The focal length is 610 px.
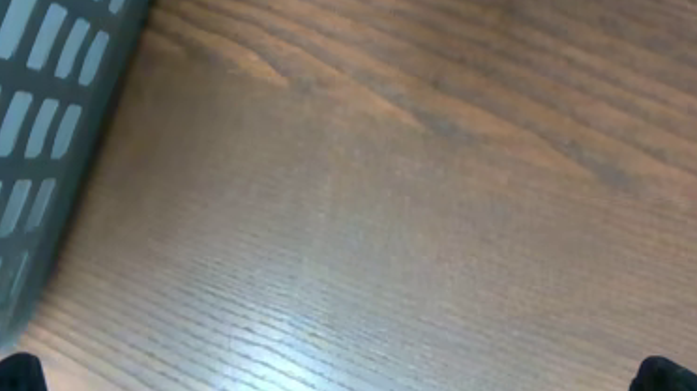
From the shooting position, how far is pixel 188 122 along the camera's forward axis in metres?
0.33

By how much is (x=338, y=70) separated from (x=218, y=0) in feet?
0.25

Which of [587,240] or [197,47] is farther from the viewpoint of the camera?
[197,47]

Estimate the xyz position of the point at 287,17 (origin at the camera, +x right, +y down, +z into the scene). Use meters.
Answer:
(-0.033, -0.096, 0.322)

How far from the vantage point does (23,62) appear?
0.22m

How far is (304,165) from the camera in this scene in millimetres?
320

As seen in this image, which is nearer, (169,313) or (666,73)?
(666,73)

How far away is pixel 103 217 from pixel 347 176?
0.14 meters

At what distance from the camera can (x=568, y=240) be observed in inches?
12.03

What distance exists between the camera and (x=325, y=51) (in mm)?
320

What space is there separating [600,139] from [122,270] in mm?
259

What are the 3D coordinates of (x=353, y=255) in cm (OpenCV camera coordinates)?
(0.2, 3.1, 31.7)

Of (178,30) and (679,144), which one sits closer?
(679,144)

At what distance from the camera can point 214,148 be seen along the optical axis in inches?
12.83

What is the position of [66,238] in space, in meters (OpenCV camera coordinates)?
(-0.157, 0.024, 0.334)

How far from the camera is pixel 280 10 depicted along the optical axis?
12.71 inches

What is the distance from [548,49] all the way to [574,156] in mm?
56

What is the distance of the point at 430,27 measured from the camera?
31.4 cm

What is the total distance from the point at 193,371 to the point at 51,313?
8.8cm

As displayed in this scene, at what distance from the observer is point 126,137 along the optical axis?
0.33 meters

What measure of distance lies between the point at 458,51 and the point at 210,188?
5.85 inches
